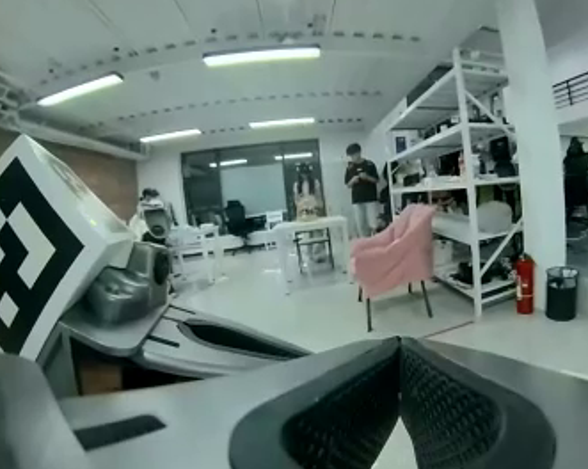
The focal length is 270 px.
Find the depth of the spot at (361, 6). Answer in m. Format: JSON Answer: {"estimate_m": 2.02}
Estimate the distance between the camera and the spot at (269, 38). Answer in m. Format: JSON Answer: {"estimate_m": 2.64}
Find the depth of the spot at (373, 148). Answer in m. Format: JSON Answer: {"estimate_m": 5.24}
